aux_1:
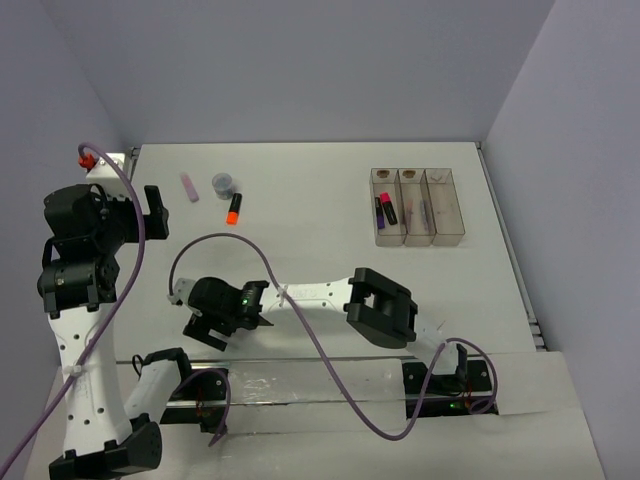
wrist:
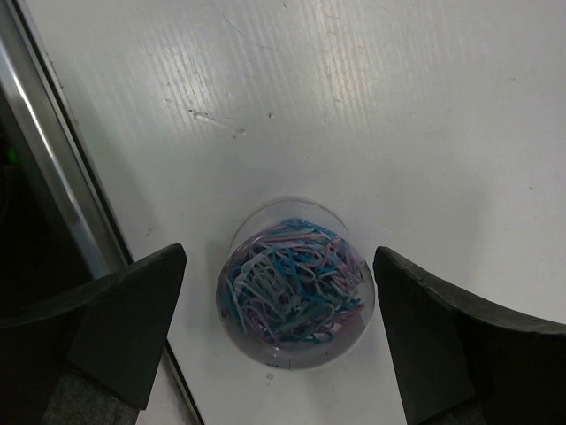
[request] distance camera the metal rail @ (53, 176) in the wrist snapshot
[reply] 16.1 cm.
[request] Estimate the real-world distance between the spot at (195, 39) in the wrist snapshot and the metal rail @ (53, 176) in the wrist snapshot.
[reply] 9.2 cm.
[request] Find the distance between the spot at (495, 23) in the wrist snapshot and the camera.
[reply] 15.4 cm.
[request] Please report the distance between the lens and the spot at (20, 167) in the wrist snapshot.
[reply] 15.7 cm.
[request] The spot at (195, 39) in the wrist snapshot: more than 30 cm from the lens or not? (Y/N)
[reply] N.
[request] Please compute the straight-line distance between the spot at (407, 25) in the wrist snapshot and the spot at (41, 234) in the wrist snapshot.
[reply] 19.5 cm.
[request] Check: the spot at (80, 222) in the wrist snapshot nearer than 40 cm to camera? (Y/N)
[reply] Y.
